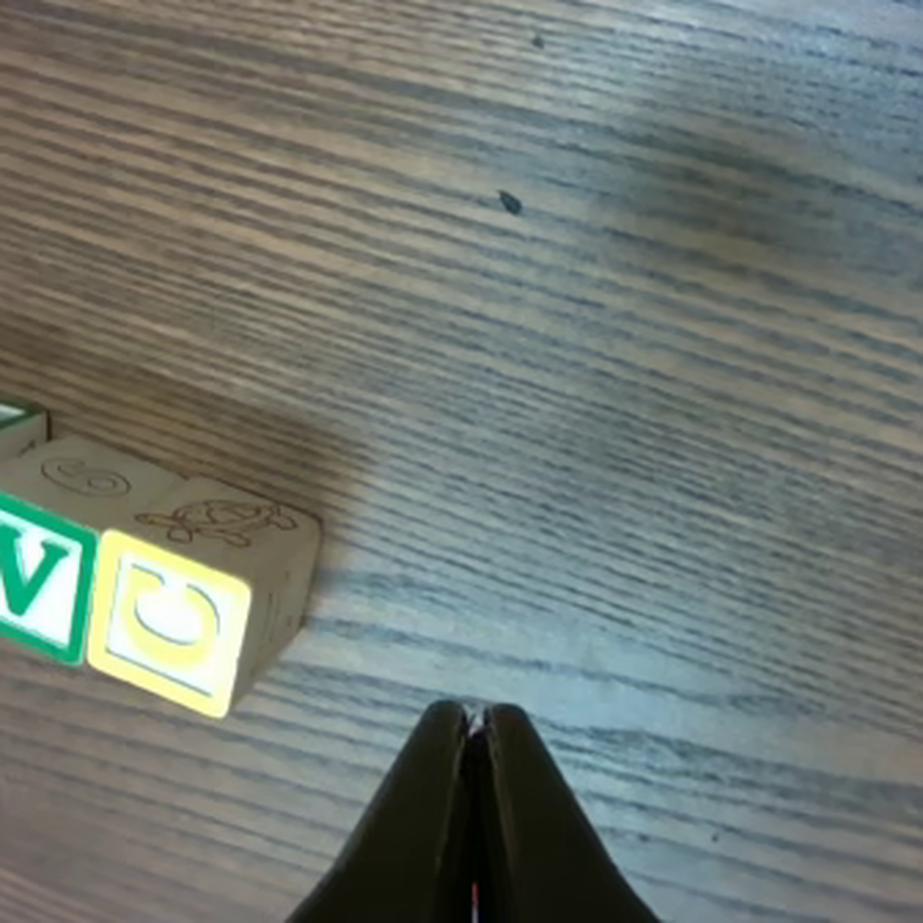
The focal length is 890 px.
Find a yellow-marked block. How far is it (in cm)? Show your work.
Location: (168, 605)
Edges: (95, 597), (239, 652)
Size in the image = √((239 - 95)² + (652 - 597)²) = 154 px
Real size ≈ 2.9 cm
Depth = focal length × real size / size in the image = 890 × 2.9 / 154 = 16.8 cm
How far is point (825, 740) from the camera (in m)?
0.166
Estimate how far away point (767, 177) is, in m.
0.143
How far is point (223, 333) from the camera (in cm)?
17.5
